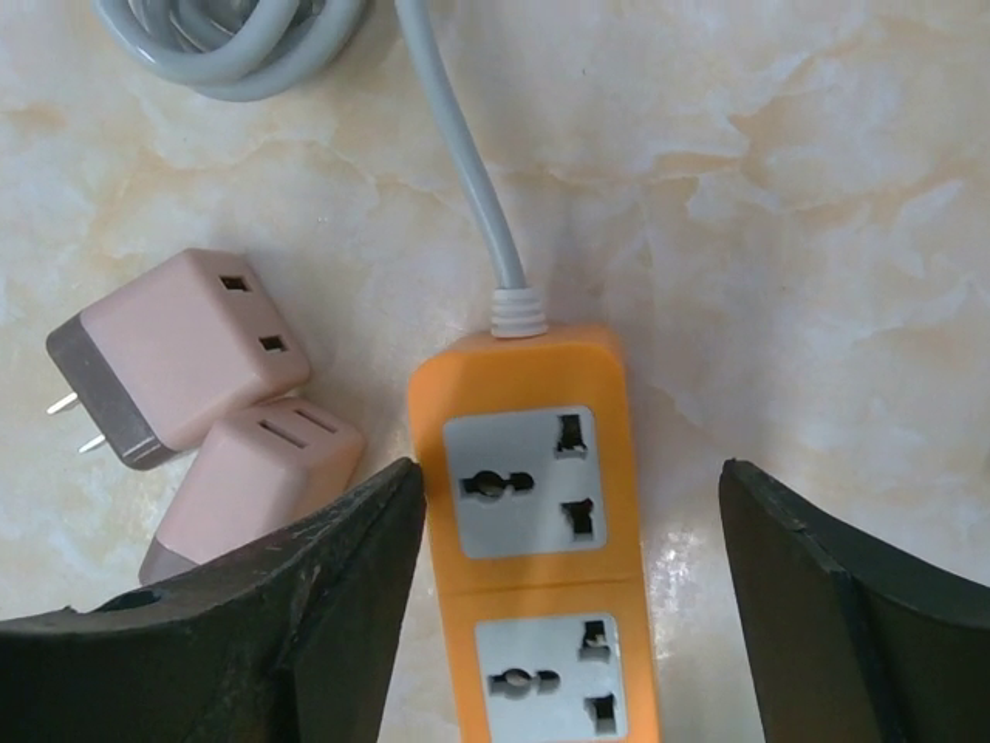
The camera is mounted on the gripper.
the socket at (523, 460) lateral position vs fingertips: Left 1.2 cm
